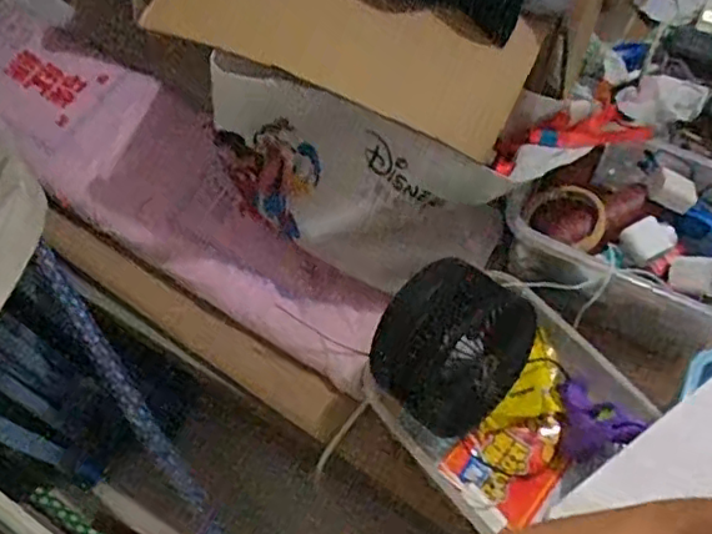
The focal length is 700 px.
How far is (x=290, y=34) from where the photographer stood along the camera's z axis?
815mm

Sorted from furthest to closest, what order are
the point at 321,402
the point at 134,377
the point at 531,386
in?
1. the point at 134,377
2. the point at 321,402
3. the point at 531,386

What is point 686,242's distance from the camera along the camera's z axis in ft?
2.591

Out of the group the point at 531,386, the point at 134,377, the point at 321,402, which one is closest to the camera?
the point at 531,386

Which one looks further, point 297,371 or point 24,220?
point 297,371

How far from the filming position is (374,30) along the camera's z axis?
2.465 ft

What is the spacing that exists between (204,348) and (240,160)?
0.242 metres

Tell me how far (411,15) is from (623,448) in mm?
473

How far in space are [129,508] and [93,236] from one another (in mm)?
521

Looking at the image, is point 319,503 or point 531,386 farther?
point 319,503

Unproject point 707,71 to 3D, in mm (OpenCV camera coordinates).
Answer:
(501, -279, 1001)

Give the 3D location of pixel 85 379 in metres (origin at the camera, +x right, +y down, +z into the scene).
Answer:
(-0.364, 0.152, 0.946)

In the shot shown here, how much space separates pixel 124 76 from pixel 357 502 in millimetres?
660

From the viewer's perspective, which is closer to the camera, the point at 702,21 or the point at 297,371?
the point at 297,371

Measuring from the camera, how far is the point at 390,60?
0.779 m

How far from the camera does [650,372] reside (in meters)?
0.839

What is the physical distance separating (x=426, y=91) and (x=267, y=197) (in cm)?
21.9

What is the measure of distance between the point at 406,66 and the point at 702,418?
466 millimetres

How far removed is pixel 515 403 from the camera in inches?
29.09

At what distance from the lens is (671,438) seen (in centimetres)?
64.1

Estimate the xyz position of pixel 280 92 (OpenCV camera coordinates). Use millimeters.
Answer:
(-77, -177, 712)

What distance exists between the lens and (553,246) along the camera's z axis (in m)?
0.751

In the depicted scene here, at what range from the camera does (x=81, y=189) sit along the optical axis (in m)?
0.931
